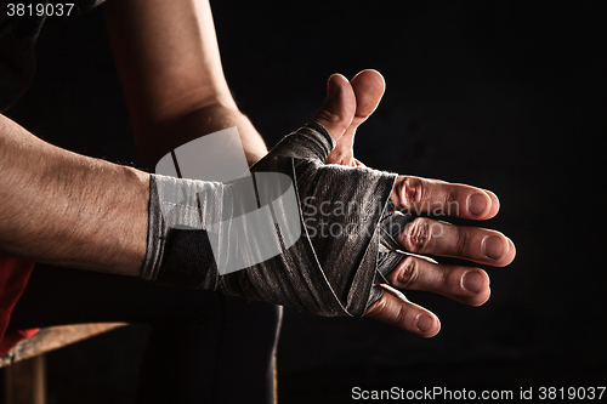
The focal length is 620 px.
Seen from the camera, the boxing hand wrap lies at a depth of 37.1 centimetres.
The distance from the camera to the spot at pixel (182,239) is 36.6 centimetres.
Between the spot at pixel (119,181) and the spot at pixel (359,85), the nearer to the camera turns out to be the spot at pixel (119,181).
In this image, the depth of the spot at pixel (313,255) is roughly 36.9 centimetres.
